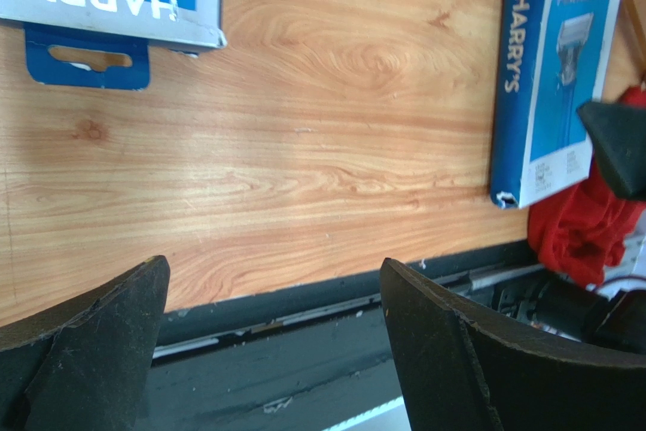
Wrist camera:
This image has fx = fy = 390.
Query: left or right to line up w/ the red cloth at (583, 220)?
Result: Right
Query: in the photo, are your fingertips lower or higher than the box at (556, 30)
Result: Lower
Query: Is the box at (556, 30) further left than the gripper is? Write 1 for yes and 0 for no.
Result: 0
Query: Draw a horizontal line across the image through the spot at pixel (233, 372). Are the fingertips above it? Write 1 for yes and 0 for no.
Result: 1
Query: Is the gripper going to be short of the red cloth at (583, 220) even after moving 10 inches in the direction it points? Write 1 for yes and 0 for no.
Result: 0
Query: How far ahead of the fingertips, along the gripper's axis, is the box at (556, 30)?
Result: 9.5 inches
